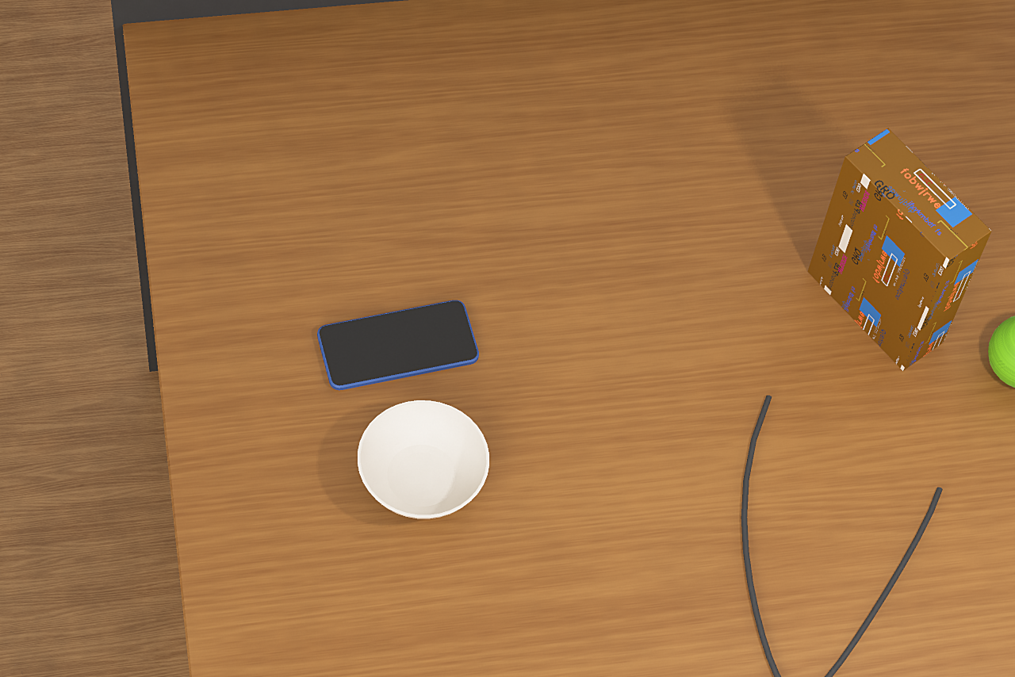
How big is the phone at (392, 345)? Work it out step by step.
True span: about 15.7 cm
Opposite edges: (324, 359), (472, 330)
Span in the image = sqrt((472 - 324)^2 + (359 - 330)^2) = 151 px
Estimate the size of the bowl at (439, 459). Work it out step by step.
True span: about 13.1 cm
Opposite edges: (358, 459), (488, 459)
Span in the image = 488 - 358 = 130 px
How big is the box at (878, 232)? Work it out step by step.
True span: about 17.9 cm
Opposite edges: (835, 189), (956, 310)
Span in the image = sqrt((956 - 835)^2 + (310 - 189)^2) = 171 px
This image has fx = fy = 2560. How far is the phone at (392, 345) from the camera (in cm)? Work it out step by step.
Depth = focal length * true span / span in the image = 2560 * 15.7 / 151 = 266.2 cm
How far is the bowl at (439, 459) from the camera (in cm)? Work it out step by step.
Depth = focal length * true span / span in the image = 2560 * 13.1 / 130 = 258.0 cm
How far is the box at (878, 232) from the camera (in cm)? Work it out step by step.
Depth = focal length * true span / span in the image = 2560 * 17.9 / 171 = 268.0 cm
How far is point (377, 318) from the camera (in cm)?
266.8
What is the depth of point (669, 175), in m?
2.793
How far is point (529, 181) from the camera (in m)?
2.777
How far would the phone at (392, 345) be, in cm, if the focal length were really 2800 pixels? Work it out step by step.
Depth = focal length * true span / span in the image = 2800 * 15.7 / 151 = 291.1 cm
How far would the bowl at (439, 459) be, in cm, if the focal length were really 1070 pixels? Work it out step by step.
Depth = focal length * true span / span in the image = 1070 * 13.1 / 130 = 107.8 cm
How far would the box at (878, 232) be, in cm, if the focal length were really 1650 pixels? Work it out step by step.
Depth = focal length * true span / span in the image = 1650 * 17.9 / 171 = 172.7 cm
